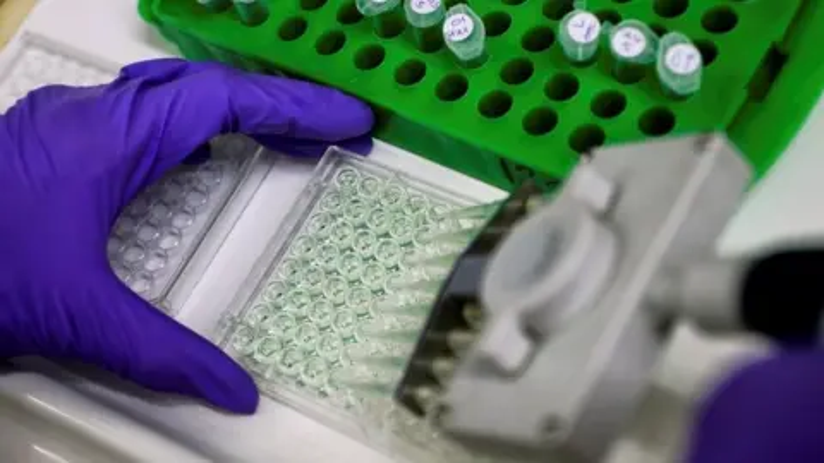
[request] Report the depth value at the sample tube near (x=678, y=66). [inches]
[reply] approx. 20.6in
